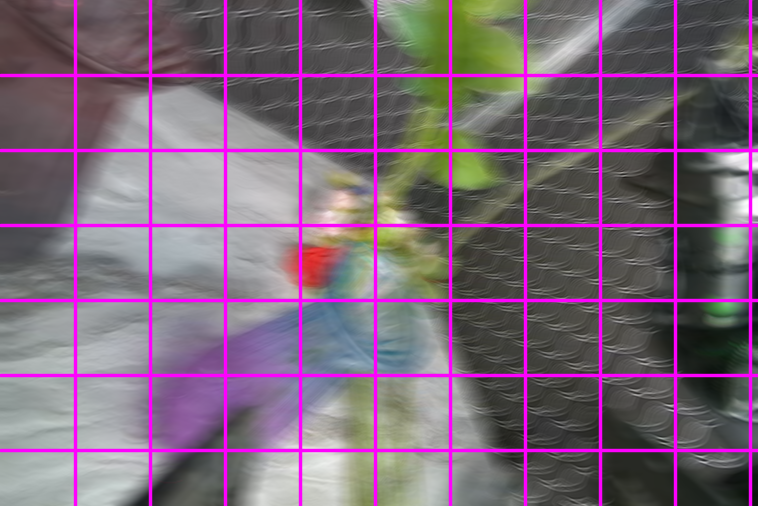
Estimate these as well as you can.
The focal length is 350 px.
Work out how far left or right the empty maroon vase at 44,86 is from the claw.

21.0 cm to the left, approximately.

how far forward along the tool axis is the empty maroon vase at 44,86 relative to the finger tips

Estimated 13.8 cm.

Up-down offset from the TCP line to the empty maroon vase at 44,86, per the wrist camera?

Jog 6.3 cm up.

